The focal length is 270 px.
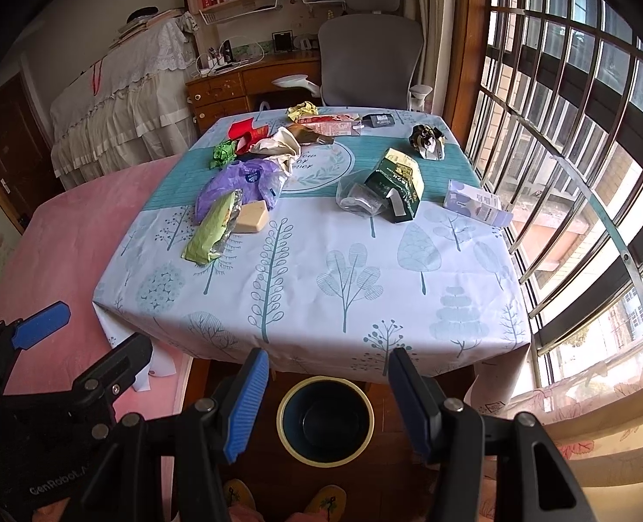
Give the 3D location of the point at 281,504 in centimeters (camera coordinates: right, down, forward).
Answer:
(-14.2, 81.6, 60.5)

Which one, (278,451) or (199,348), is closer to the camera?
(199,348)

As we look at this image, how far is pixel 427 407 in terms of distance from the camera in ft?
0.225

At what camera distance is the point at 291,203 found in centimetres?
39.5

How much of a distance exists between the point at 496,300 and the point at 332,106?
1.164 m

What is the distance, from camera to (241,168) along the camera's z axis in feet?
1.244

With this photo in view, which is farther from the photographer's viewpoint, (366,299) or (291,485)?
(291,485)

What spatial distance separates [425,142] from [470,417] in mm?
477

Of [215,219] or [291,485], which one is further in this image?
[291,485]

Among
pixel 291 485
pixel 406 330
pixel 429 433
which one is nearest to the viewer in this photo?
pixel 429 433

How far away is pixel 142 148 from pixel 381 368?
1789 mm

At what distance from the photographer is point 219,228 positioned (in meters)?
0.332

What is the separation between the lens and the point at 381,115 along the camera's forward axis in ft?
1.787

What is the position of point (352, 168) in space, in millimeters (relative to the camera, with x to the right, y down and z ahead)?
(54, -162, 442)

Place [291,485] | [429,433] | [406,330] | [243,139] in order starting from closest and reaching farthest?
[429,433], [406,330], [243,139], [291,485]

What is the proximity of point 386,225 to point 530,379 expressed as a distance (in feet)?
1.880

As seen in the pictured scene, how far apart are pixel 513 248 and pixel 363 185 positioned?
0.619 meters

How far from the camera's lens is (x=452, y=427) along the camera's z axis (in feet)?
0.196

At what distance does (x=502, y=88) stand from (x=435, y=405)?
1.076 meters

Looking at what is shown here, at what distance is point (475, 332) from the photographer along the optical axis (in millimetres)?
247

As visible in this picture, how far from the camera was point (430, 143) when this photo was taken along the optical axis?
0.429 meters

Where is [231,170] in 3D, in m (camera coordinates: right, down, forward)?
(-0.135, -0.138, 0.368)

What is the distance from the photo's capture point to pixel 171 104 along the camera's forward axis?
1124 mm
